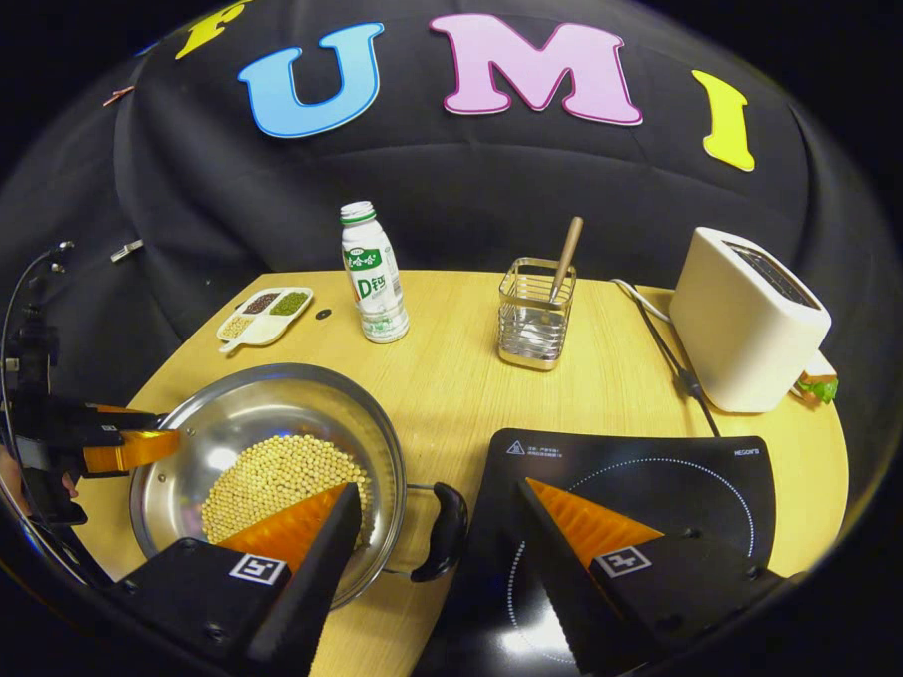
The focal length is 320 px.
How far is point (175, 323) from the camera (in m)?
0.713
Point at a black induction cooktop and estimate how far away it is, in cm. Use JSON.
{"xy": [670, 471], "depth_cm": 18.3}
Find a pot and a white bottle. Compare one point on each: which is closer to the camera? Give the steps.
Pot: pixel (261, 401), depth ≈ 27.5 cm
White bottle: pixel (373, 272), depth ≈ 36.0 cm
Depths: 27.5 < 36.0
Closer: pot
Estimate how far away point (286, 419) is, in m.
0.276
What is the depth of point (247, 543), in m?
0.080
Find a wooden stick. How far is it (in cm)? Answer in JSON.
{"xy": [568, 254], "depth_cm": 35.0}
